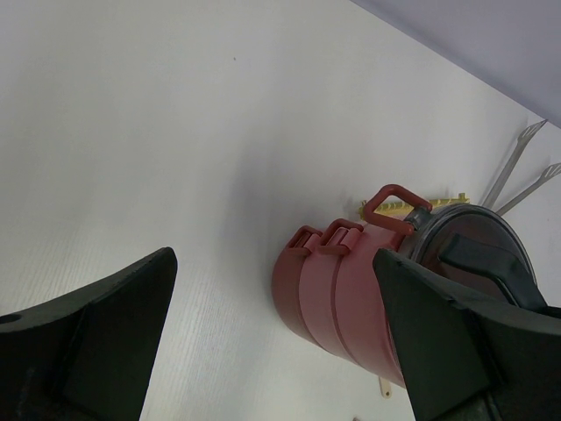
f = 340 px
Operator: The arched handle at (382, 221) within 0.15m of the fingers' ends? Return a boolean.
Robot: True
